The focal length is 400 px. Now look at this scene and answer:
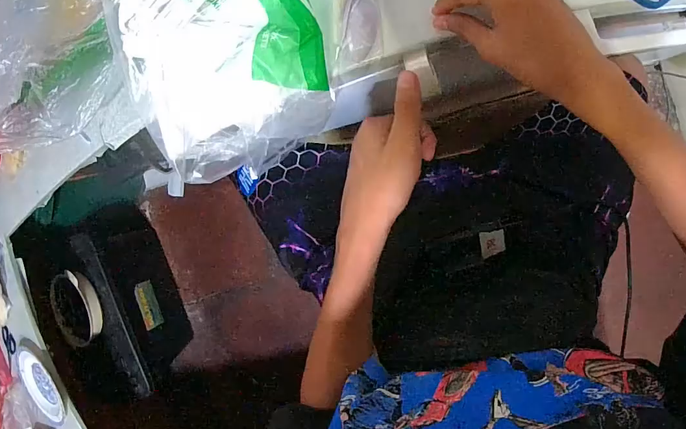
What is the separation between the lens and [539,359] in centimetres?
29.6

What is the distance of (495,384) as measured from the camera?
0.872ft

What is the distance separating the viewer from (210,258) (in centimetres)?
138.3

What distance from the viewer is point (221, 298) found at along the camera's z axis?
4.527 ft

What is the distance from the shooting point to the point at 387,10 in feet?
0.965

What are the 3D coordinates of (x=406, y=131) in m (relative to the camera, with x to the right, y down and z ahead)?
(0.045, -0.061, 0.285)

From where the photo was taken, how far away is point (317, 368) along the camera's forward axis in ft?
1.125

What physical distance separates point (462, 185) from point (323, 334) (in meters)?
0.256

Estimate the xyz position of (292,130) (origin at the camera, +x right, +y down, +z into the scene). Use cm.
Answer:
(-4.4, -7.0, 32.9)

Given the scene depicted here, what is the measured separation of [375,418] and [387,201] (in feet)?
0.557

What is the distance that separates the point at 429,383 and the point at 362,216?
14.8 centimetres

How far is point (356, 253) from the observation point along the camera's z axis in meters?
0.304

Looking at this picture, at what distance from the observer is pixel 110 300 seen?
1055 millimetres

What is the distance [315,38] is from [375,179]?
0.116 metres

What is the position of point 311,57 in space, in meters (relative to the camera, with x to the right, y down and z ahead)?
(-0.028, -0.117, 0.286)

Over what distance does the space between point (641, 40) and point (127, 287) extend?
52.31 inches

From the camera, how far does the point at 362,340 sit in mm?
354
